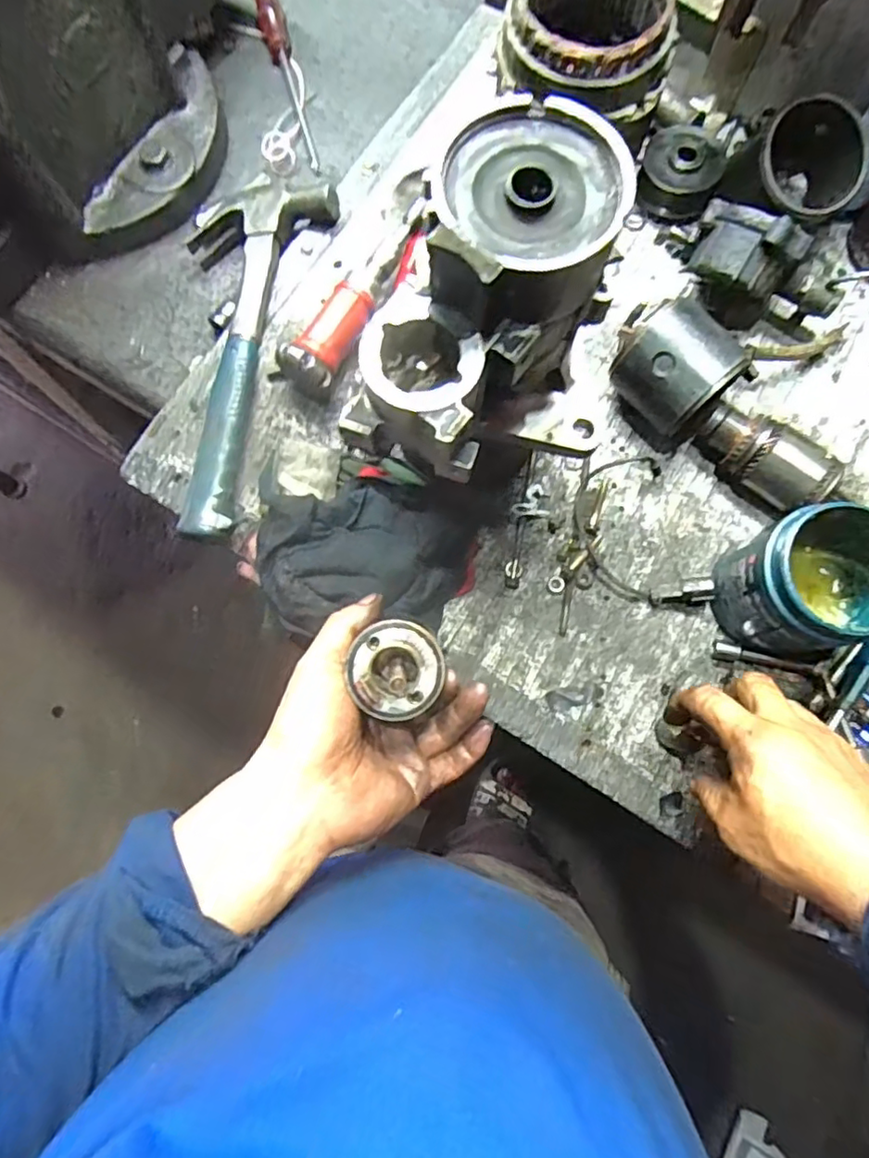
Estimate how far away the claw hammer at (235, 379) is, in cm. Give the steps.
Edges: (294, 187), (179, 533)
Real size across the line of sight ~ 30.5 cm
Apparent size = sqrt((294 - 179)**2 + (533 - 187)**2) = 365 px
Focal length ~ 610 px
Distance = focal length * real size / apparent size = 610 * 30.5 / 365 = 51.0 cm
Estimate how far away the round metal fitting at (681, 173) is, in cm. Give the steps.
Edges: (680, 124), (680, 223)
Real size across the line of sight ~ 8.5 cm
Apparent size = 223 - 124 = 99 px
Distance = focal length * real size / apparent size = 610 * 8.5 / 99 = 52.4 cm
